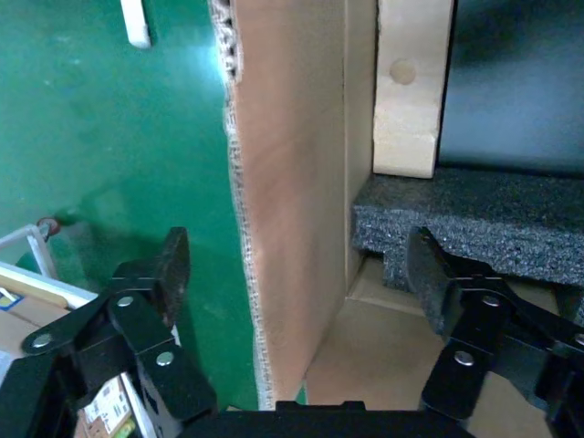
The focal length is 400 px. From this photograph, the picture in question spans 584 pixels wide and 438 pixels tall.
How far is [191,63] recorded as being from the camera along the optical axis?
3.530 feet

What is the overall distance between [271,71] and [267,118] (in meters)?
0.020

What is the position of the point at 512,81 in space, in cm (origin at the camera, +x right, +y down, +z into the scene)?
(16.9, -10.5, 31.5)

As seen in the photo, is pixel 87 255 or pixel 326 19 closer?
pixel 326 19

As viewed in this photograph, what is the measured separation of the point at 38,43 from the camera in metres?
1.246

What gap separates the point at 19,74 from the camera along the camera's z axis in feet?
4.423

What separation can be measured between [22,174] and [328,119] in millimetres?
1852

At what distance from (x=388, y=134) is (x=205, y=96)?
34.39 inches

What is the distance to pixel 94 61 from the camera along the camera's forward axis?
3.925 feet

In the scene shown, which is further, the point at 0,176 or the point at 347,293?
the point at 0,176

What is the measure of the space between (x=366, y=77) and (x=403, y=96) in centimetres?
4.2

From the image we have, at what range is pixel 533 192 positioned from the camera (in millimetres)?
311

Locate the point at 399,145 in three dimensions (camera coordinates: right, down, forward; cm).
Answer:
(9.2, -6.4, 35.3)

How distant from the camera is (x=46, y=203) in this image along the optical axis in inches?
66.54

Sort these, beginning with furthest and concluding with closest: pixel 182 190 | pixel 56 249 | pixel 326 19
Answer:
pixel 56 249 → pixel 182 190 → pixel 326 19

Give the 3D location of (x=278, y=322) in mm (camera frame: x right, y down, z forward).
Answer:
(-8, 60, 230)

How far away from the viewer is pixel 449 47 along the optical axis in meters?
0.320

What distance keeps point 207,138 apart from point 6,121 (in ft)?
3.140

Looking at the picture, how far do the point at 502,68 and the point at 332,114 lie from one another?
6.09 inches

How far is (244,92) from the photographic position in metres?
0.155

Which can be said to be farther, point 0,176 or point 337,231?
point 0,176

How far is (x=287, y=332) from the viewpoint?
24.7 cm

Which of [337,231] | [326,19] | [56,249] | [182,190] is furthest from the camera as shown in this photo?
[56,249]
